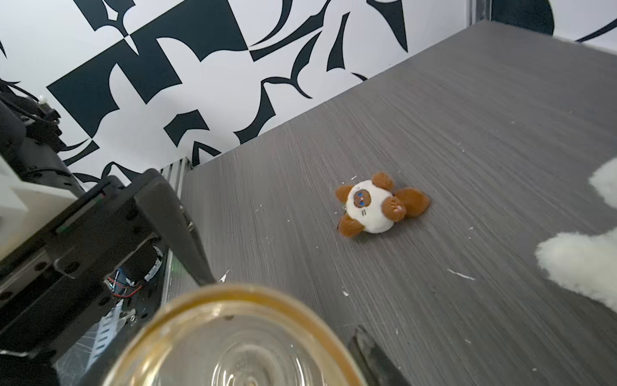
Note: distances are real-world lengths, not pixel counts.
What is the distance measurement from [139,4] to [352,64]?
0.47m

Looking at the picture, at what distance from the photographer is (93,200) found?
150 mm

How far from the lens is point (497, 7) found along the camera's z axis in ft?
2.09

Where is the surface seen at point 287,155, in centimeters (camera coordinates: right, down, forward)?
(-4.6, -7.1, 57.3)

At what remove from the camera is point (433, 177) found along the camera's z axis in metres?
0.43

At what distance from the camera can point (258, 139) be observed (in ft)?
2.14

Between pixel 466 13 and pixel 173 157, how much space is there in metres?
0.74

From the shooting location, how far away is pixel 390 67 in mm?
711

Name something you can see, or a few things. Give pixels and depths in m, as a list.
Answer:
- small brown-and-white plush (378, 206): 0.376 m

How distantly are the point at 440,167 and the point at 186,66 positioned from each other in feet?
1.70

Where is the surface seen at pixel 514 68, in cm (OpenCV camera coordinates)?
(32.6, -19.1, 53.2)

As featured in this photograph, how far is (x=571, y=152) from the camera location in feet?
1.30

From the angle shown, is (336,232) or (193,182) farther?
(193,182)

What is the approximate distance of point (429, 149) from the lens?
46.7cm

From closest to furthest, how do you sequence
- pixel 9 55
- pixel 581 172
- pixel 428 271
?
pixel 428 271, pixel 581 172, pixel 9 55

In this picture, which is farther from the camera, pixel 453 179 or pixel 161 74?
pixel 161 74

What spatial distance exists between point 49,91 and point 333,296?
2.250ft

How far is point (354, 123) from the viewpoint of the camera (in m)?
0.57
